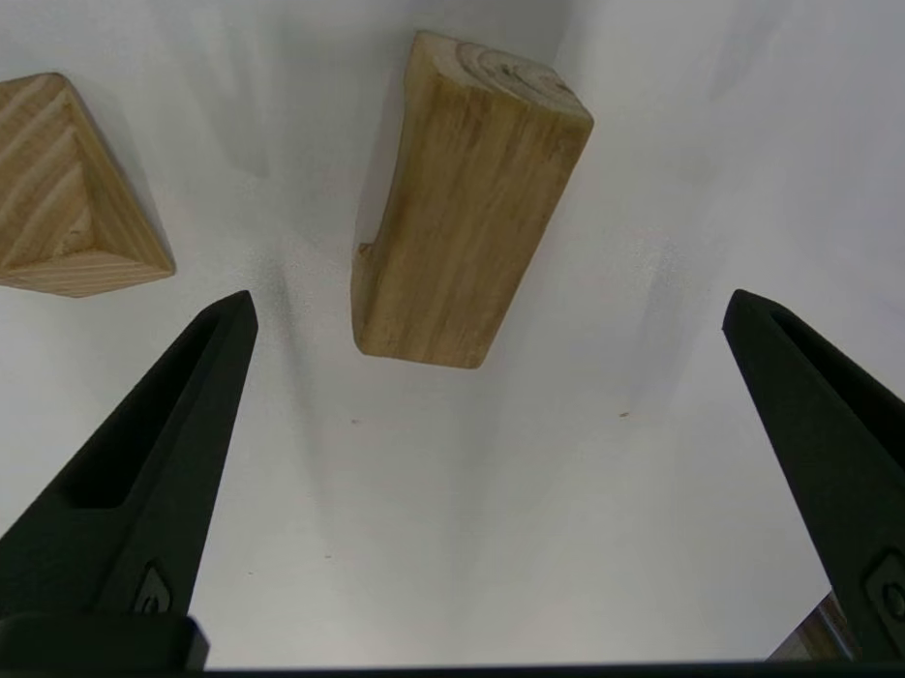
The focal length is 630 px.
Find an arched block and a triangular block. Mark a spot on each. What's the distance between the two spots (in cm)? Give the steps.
Arched block: at (469, 200), depth ≈ 11.4 cm
Triangular block: at (43, 190), depth ≈ 11.6 cm
Difference across the image ≈ 8.0 cm
Depth difference = 11.6 − 11.4 = 0.2 cm
Total distance = √(difference across the image² + depth difference²) = √(8.0² + 0.2²) = 8.0 cm
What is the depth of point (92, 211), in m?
0.118
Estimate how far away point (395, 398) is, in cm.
19.1
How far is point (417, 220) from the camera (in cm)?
11.5
